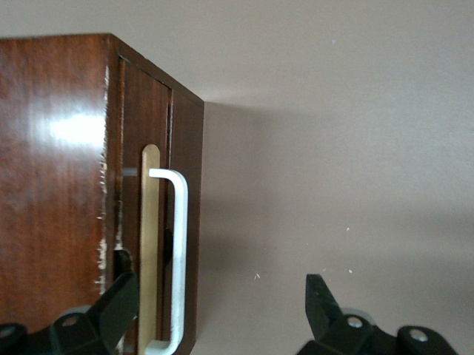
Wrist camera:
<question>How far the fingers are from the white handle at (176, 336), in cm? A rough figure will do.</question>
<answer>12 centimetres.</answer>
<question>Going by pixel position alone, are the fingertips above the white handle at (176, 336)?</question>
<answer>Yes.</answer>
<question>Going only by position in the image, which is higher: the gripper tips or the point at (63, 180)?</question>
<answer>The point at (63, 180).</answer>
